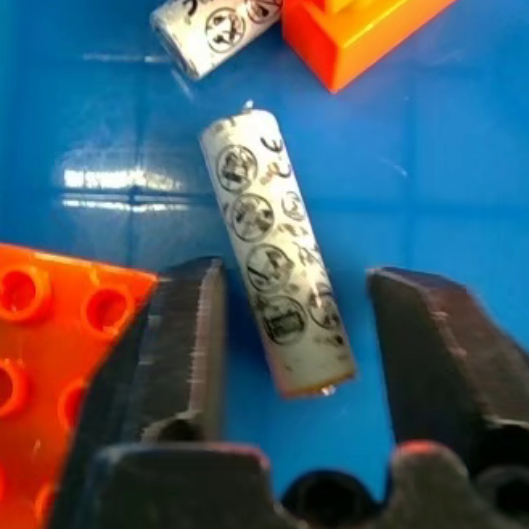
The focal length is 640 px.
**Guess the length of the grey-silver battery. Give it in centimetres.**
I'd guess 4.9 cm.

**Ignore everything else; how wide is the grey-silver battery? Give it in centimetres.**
Just about 1.4 cm.

